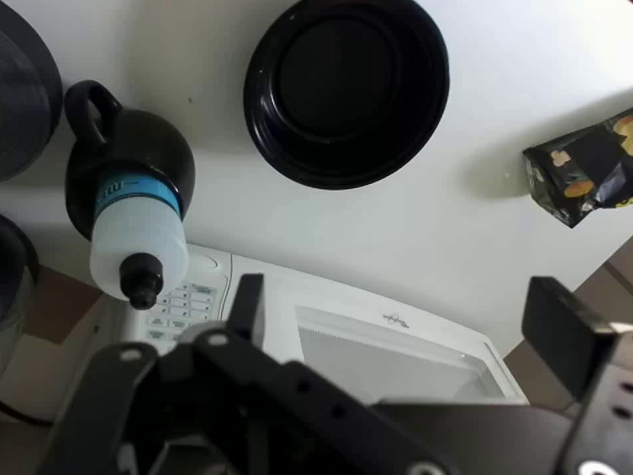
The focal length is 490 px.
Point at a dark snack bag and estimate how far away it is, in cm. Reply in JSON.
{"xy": [616, 157], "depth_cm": 50.9}
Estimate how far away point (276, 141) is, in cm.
45.8
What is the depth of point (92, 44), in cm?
40.7
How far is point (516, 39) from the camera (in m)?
0.464
